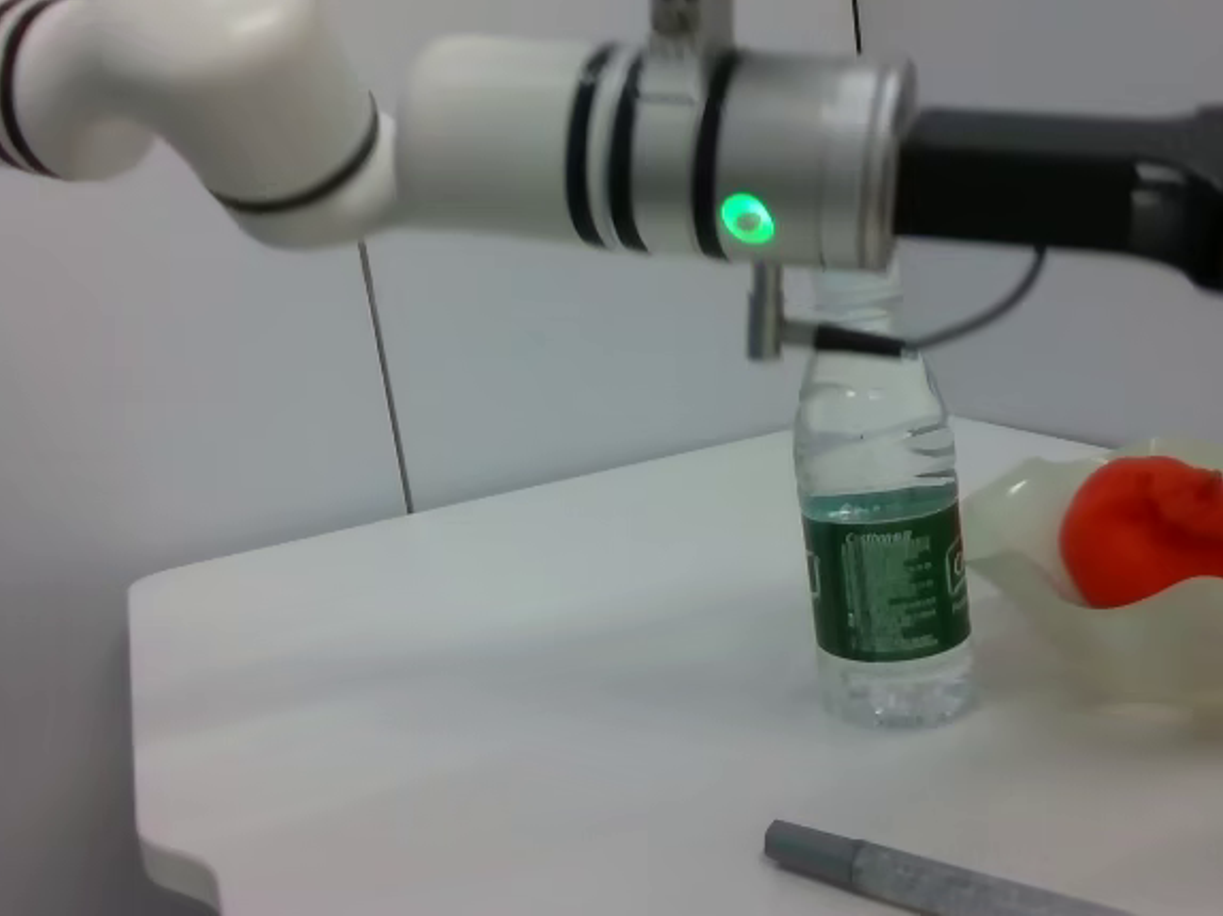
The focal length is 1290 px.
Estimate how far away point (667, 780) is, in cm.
47.1
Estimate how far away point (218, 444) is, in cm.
87.0
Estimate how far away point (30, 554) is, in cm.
83.6
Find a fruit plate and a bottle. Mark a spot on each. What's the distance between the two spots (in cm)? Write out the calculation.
Fruit plate: at (1204, 644), depth ≈ 44.5 cm
Bottle: at (872, 435), depth ≈ 46.7 cm
Difference across the image ≈ 13.0 cm
Depth difference = 46.7 - 44.5 = 2.2 cm
Straight-line distance = √(difference across the image² + depth difference²) = √(13.0² + 2.2²) = 13.2 cm
